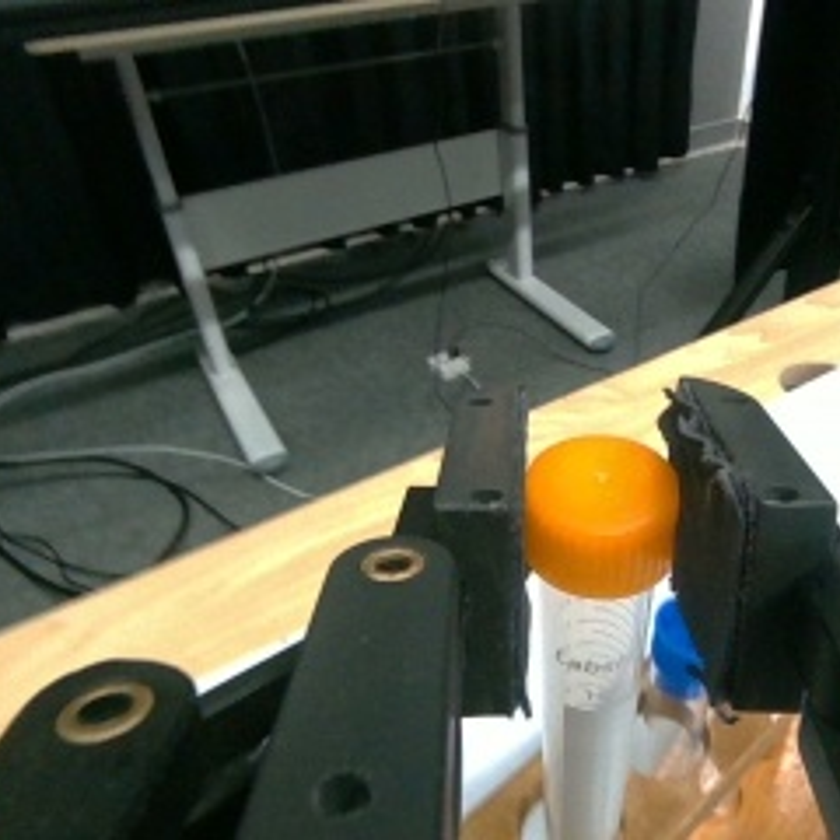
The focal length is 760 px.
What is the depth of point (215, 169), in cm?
170.4
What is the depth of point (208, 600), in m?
0.356
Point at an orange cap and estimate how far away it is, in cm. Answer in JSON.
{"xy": [603, 481], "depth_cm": 9.2}
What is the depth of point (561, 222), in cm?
225.3
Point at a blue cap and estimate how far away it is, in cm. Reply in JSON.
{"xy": [673, 656], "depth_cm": 15.6}
